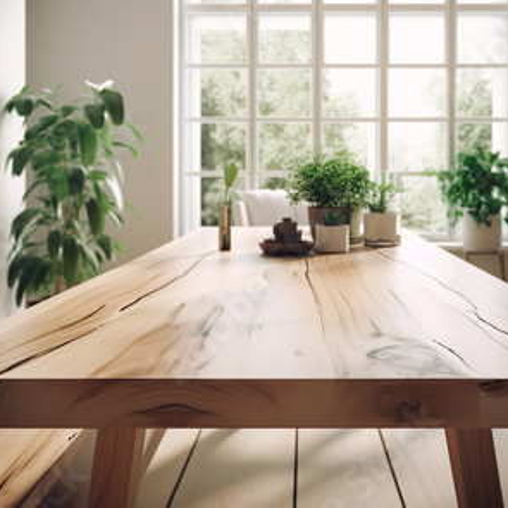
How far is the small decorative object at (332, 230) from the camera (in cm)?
211.1
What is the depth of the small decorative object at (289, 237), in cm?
206.4
